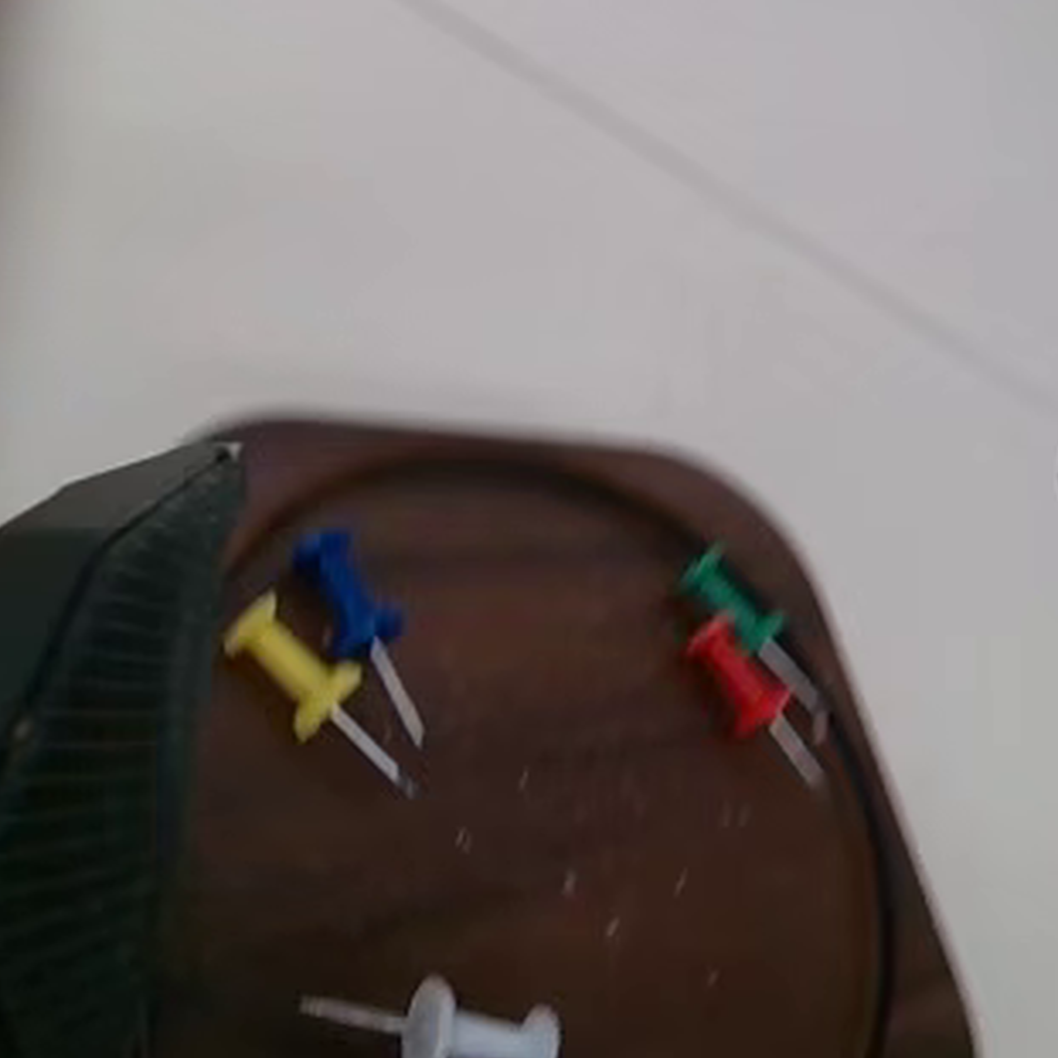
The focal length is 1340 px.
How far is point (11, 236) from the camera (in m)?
0.154
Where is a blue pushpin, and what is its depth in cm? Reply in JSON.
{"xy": [369, 620], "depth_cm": 14.2}
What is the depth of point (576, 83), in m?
0.236
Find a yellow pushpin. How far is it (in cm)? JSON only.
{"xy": [321, 685], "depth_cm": 13.7}
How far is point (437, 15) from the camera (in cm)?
22.6
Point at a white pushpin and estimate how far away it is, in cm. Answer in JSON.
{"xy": [437, 1035], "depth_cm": 12.1}
